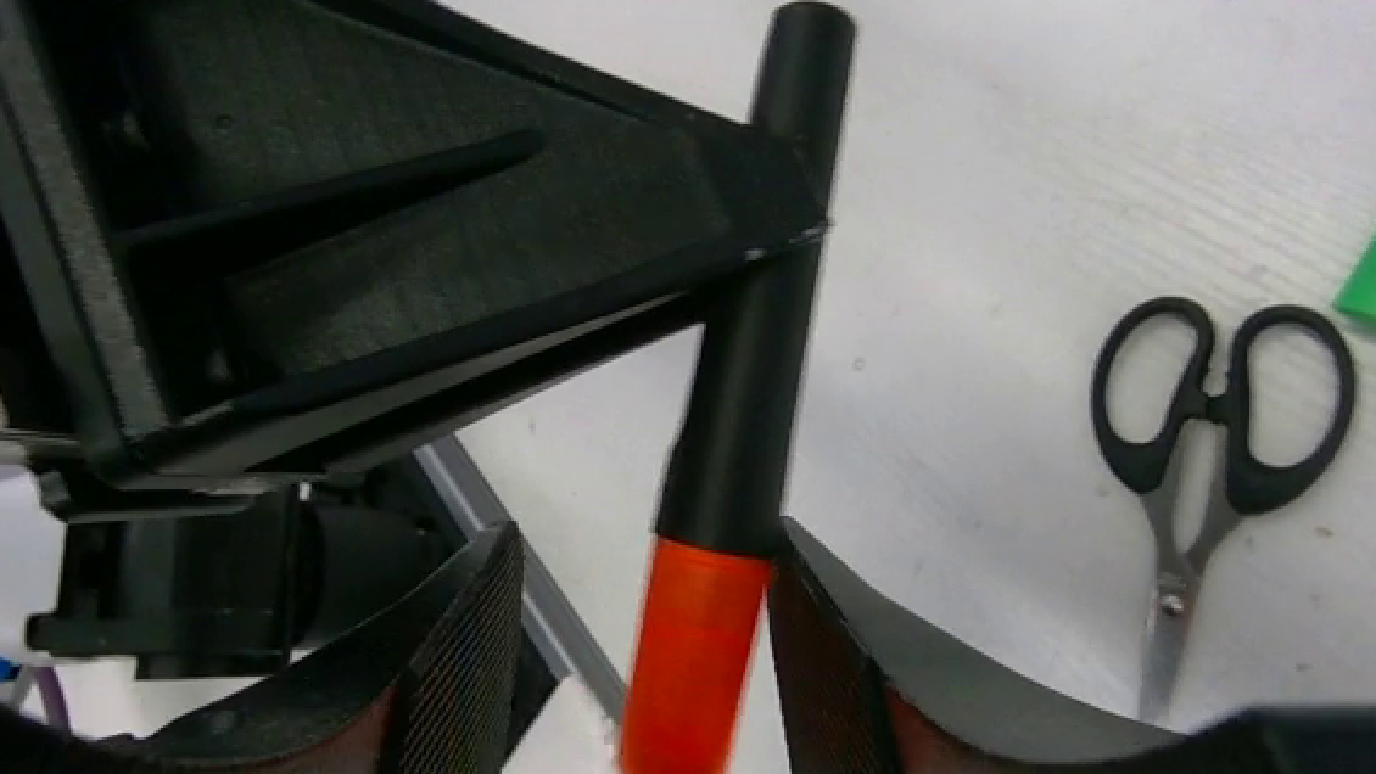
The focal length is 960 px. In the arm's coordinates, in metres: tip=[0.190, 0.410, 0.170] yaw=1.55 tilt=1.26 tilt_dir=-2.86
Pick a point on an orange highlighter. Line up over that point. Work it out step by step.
Orange highlighter: pixel (722, 497)
Where the gripper would land: (643, 524)
Gap right in the image: about 0.028 m
Gap up in the image: about -0.001 m
Image right, in the arm's axes = (cos(yaw), sin(yaw)) = (cos(1.55), sin(1.55)) = (0.021, 1.000)
Image up, in the arm's axes = (-sin(yaw), cos(yaw)) = (-1.000, 0.021)
Move = gap right * image right + gap up * image up = 0.028 * (0.021, 1.000) + (-0.001) * (-1.000, 0.021) = (0.002, 0.028) m
Goal = tip + move = (0.190, 0.410) + (0.002, 0.028) = (0.192, 0.438) m
Distance to move = sqrt(0.002^2 + 0.028^2) = 0.028 m
Lined up before moving (within 0.02 m)? 0.028 >= 0.02, so no
